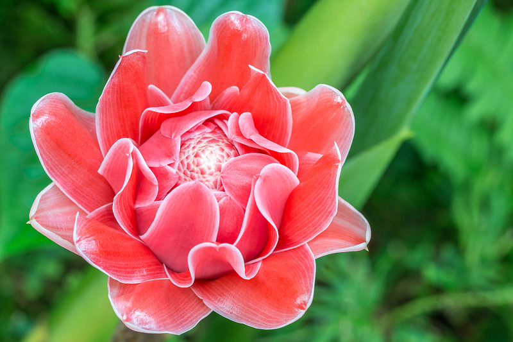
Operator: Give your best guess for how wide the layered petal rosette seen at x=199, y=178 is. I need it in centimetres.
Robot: 13.0 cm
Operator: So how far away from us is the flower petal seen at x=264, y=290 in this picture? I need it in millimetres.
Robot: 269 mm
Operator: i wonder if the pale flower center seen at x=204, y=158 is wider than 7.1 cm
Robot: no
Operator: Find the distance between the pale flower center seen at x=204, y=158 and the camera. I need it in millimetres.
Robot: 281 mm
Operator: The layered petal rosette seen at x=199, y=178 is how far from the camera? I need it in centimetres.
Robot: 27.8 cm
